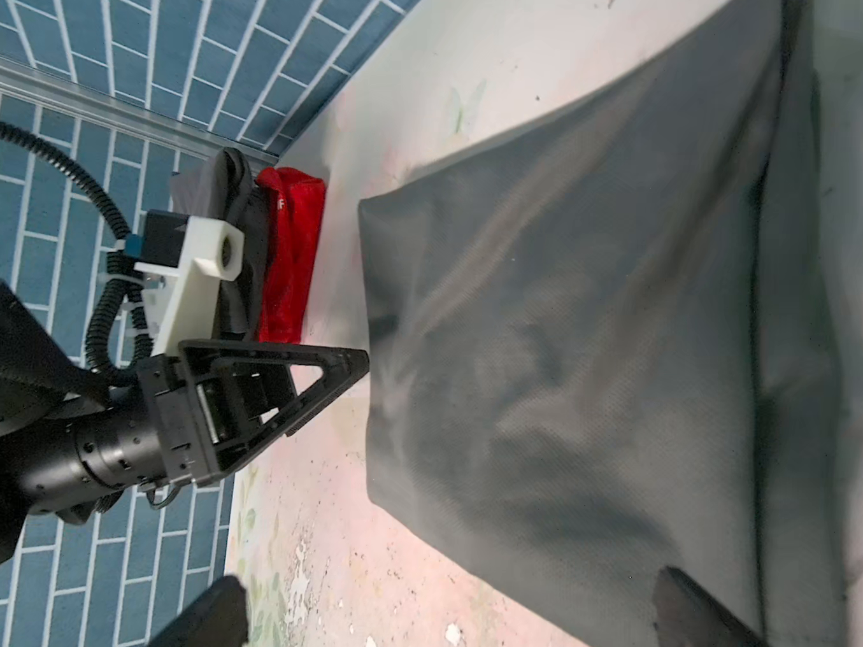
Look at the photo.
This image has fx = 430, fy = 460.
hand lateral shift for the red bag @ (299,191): 146 millimetres left
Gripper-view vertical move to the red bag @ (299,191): up
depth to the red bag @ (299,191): 457 millimetres
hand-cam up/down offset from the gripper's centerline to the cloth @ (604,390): 1 millimetre up
